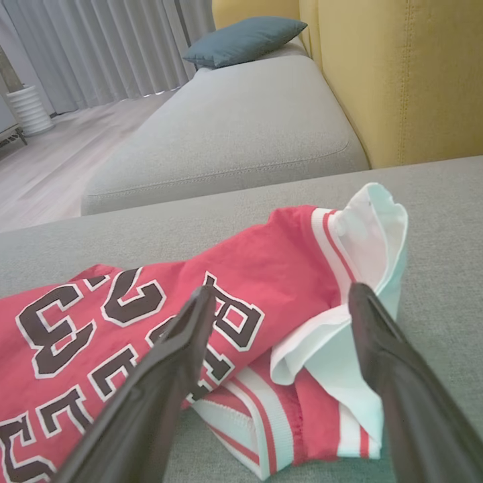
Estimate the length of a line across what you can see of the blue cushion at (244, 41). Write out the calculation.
Actual size ≈ 55.6 cm
Opposite edges: (189, 62), (299, 21)
Size in pixels = √((299 - 189)² + (62 - 21)²) = 117 px
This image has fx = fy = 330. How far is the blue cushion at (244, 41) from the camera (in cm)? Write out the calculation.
Distance = focal length · actual size / size in pixels = 330 · 55.6 / 117 = 156.8 cm
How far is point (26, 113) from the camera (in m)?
2.754
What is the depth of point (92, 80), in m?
3.359
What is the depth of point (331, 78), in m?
1.023
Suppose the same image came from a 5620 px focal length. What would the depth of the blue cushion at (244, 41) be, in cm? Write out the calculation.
Distance = focal length · actual size / size in pixels = 5620 · 55.6 / 117 = 2670.7 cm
